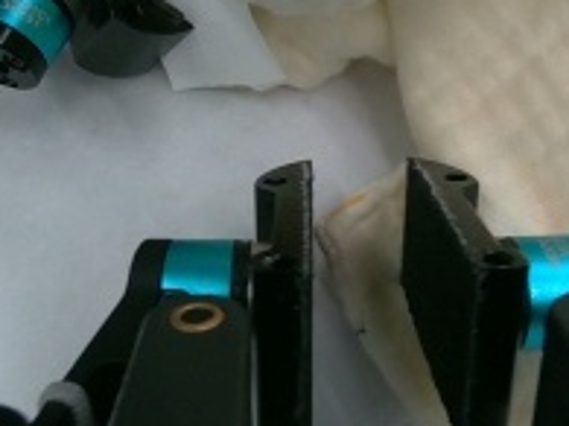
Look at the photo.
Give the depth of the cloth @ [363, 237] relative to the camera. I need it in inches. 4 inches
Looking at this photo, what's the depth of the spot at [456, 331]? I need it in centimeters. 8 centimeters
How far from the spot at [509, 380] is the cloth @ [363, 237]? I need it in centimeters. 3 centimeters
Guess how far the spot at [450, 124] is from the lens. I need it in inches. 4 inches
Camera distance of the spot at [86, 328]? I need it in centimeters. 11 centimeters
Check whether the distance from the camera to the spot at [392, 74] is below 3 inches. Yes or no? no
